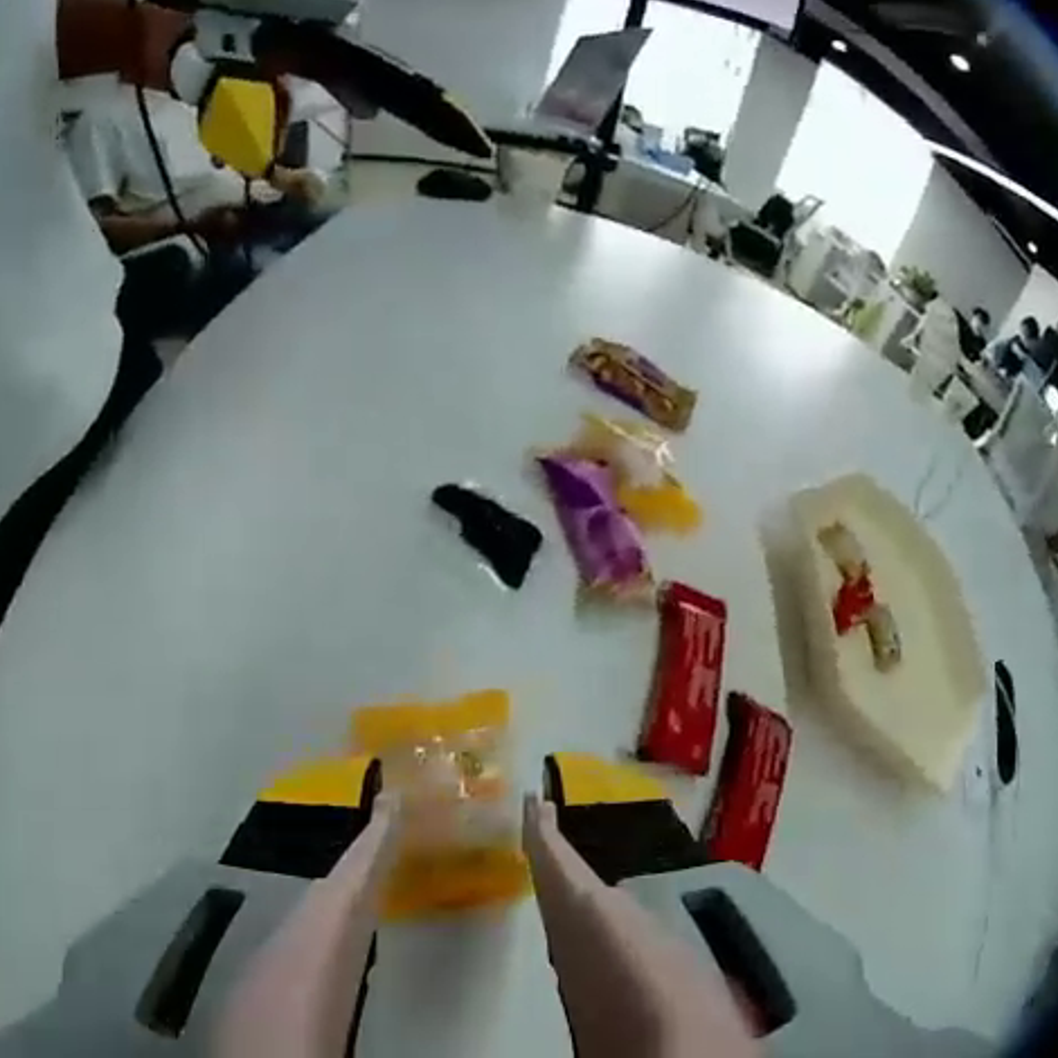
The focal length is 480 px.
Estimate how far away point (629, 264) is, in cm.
45.0
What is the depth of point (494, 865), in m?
0.122
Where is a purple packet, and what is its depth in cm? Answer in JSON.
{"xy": [602, 539], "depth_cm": 19.6}
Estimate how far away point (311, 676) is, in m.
0.159
